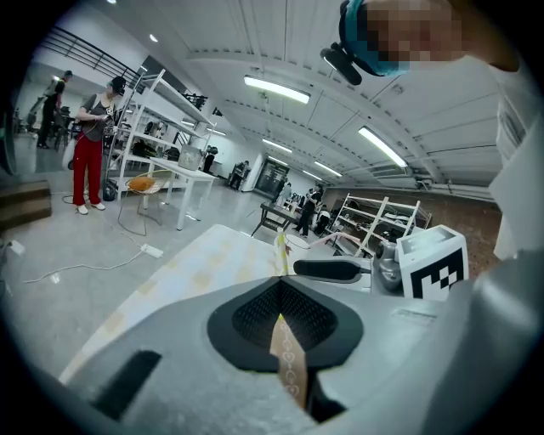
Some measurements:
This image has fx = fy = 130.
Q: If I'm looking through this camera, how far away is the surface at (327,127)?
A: roughly 269 cm
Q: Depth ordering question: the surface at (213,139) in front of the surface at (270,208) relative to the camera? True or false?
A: false
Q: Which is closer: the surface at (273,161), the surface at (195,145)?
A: the surface at (195,145)
